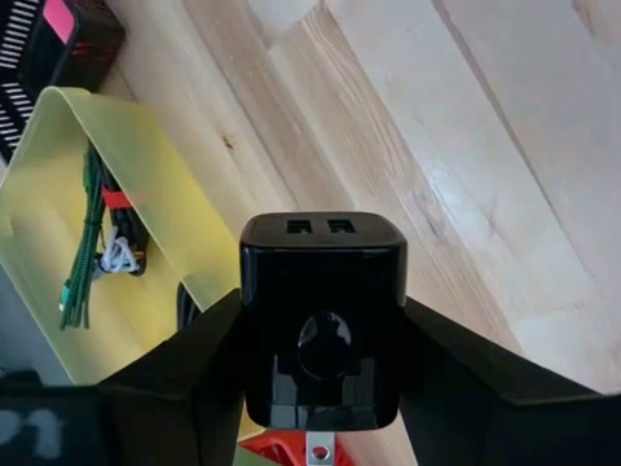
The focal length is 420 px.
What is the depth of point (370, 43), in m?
0.220
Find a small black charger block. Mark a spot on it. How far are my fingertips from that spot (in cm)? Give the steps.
Where the fingertips would meet: at (321, 310), depth ≈ 11.0 cm
Small black charger block: at (324, 258), depth ≈ 7.3 cm
Forward = object depth - fingertip depth = 7.3 - 11.0 = -3.7 cm
Right of the fingertips ≈ -0.3 cm
Down from the fingertips ≈ -1.5 cm
Total distance = sqrt(forward^2 + right^2 + down^2) = sqrt((-3.7)^2 + (-0.3)^2 + (-1.5)^2) = 4.0 cm
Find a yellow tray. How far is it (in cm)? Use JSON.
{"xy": [36, 209], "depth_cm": 37.9}
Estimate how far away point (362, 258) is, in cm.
7.3
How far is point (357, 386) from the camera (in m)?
0.077
